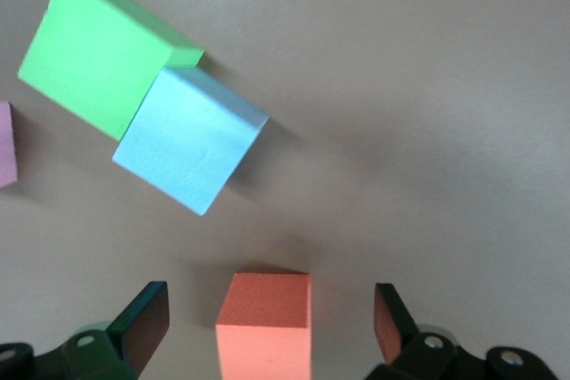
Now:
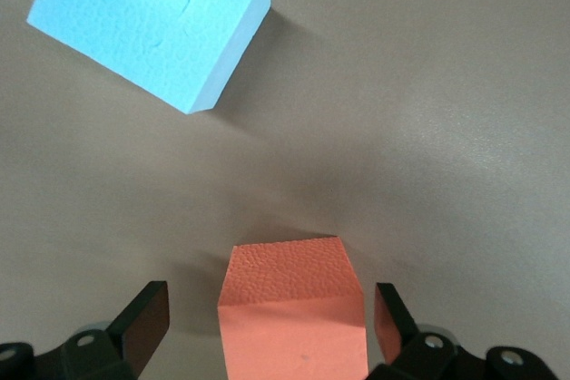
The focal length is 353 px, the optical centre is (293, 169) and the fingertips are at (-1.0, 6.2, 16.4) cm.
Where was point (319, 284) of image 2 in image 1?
[283, 316]
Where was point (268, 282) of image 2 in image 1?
[251, 309]
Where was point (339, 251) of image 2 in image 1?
[305, 289]
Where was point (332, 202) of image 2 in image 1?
[304, 252]
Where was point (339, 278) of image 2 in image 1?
[297, 313]
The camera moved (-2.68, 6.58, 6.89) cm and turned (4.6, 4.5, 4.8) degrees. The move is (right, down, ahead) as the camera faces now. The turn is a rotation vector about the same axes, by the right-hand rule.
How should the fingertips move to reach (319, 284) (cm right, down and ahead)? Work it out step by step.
In image 1: (283, 316)
Lens distortion: small
Without the rotation = (283, 316) rotated by (-4.6, -4.5, -4.8) degrees = (268, 353)
Disparity in y = 353 - 284 = 69 px
Pixels from centre = 353 - 169 = 184 px
Depth = (focal length * move down - pixels from centre * move ahead) / disparity = (353 * 6.58 - 184 * 6.89) / 69 = (2322.74 - 1267.76) / 69 = 1054.98 / 69 = 15.3 cm
Right of the camera = (x - centre x) * depth / focal length = (319 - 293) * 15.3 / 353 = 1.1 cm
Down from the camera = (y - centre y) * depth / focal length = (284 - 169) * 15.3 / 353 = 5.0 cm
From the fingertips = (right, down, depth) - fingertips = (1.1, 5.0, 15.3) - (-1.0, 6.2, 16.4) = (2.1, -1.2, -1.1) cm
Between the fingers? maybe
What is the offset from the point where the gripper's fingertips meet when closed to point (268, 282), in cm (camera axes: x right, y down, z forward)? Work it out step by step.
In image 1: (251, 309)
Lens distortion: small
Without the rotation = (251, 309) rotated by (-4.6, -4.5, -4.8) degrees = (234, 349)
Disparity in y = 349 - 282 = 67 px
Pixels from centre = 349 - 169 = 180 px
Depth = (focal length * move down - pixels from centre * move ahead) / disparity = (353 * 6.58 - 180 * 6.89) / 67 = (2322.74 - 1240.2) / 67 = 1082.54 / 67 = 16.2 cm
Right of the camera = (x - centre x) * depth / focal length = (268 - 293) * 16.2 / 353 = -1.1 cm
Down from the camera = (y - centre y) * depth / focal length = (282 - 169) * 16.2 / 353 = 5.2 cm
From the fingertips = (right, down, depth) - fingertips = (-1.1, 5.2, 16.2) - (-1.0, 6.2, 16.4) = (-0.1, -1.0, -0.2) cm
Between the fingers? maybe
